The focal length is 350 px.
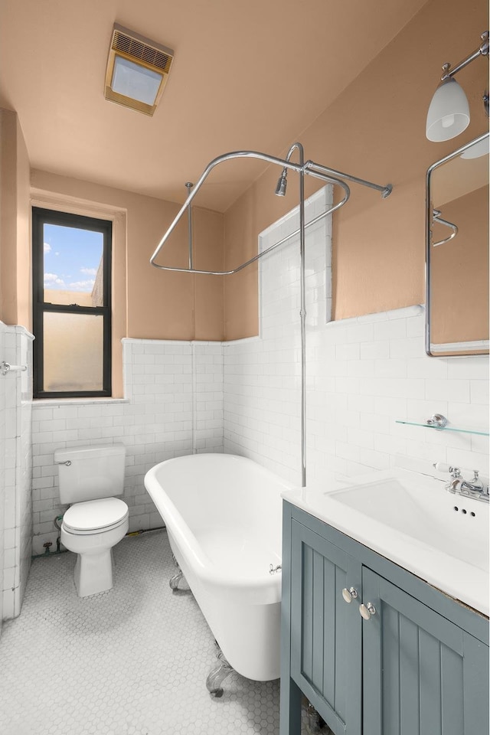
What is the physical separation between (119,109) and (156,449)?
231cm

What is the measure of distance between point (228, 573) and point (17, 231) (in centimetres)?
213

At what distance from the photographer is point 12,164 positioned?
1992mm

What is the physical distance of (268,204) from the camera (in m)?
2.45

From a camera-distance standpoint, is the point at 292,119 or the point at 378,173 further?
the point at 292,119

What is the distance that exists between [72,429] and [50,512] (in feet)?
1.96

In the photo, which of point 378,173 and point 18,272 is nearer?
point 378,173

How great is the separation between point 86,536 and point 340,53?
110 inches

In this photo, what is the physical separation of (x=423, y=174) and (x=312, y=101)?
887 millimetres

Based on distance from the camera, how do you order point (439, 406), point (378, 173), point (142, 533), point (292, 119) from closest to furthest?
point (439, 406), point (378, 173), point (292, 119), point (142, 533)

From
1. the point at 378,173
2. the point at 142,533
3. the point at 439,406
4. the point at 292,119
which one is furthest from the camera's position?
the point at 142,533

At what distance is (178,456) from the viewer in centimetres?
292

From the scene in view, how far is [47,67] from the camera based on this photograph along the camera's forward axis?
166 cm

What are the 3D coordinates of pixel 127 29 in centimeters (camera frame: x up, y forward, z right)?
(143, 147, -50)

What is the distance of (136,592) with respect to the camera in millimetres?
2070

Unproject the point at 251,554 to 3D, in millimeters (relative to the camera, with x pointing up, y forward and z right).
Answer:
(-1148, 2123, 40)

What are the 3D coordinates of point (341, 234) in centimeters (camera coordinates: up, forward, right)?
(68, 178, 50)

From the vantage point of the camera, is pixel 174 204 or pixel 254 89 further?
pixel 174 204

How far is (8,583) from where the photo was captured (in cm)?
187

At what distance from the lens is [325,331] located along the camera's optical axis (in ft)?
6.17

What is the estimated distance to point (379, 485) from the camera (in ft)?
4.16

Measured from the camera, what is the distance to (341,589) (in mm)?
972

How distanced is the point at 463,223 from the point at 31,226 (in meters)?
2.80
